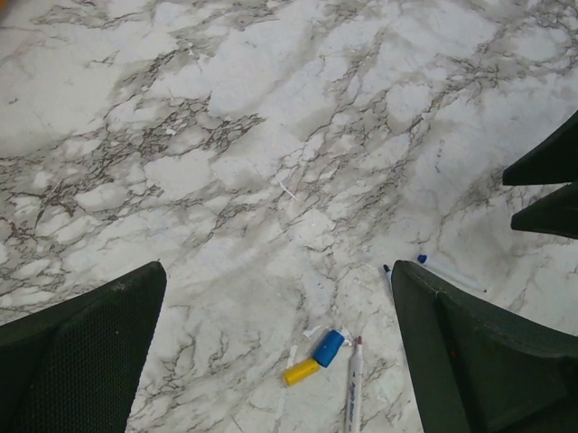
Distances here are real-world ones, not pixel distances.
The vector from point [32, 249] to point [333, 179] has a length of 26.9 cm.
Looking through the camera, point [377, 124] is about 42.5 cm away.
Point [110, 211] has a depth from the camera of 33.1 cm.
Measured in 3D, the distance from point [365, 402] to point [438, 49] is 41.2 cm.
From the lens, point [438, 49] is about 47.6 cm away.
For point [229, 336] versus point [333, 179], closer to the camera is point [229, 336].
